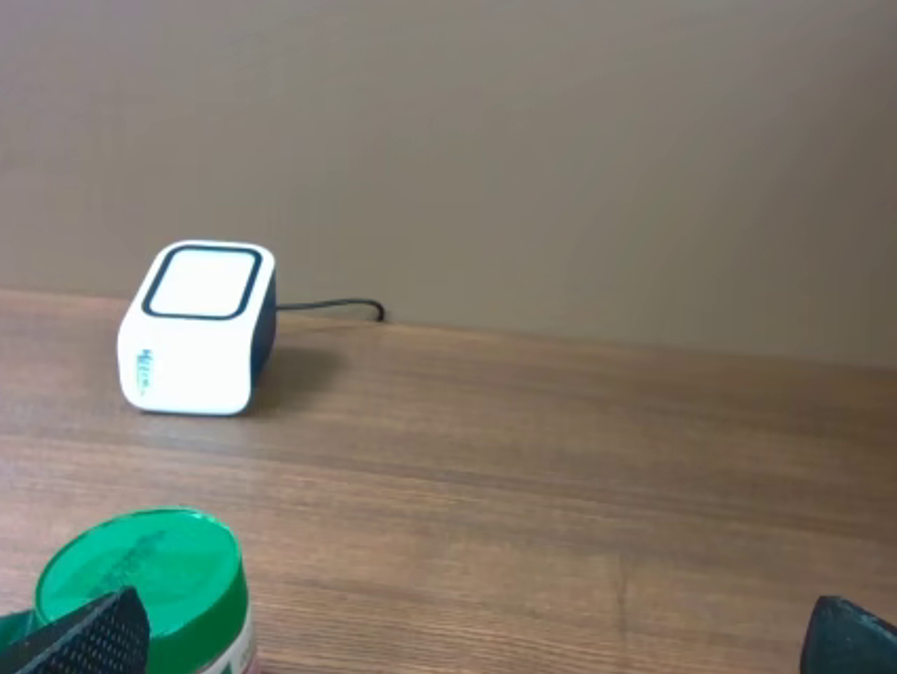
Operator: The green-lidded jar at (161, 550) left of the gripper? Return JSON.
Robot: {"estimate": true}
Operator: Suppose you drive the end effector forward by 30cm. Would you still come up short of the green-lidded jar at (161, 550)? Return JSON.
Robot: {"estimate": false}
